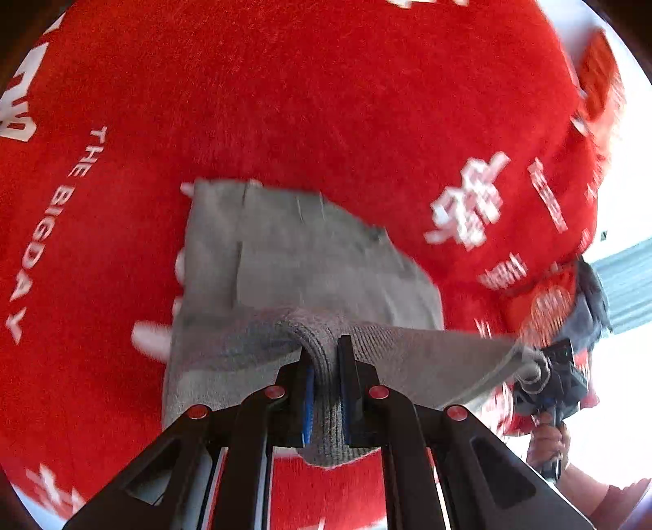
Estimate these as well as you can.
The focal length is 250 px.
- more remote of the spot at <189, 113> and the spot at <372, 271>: The spot at <372, 271>.
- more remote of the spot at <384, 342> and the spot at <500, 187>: The spot at <500, 187>.
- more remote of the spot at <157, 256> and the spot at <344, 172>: The spot at <344, 172>.
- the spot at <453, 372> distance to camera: 14 centimeters.
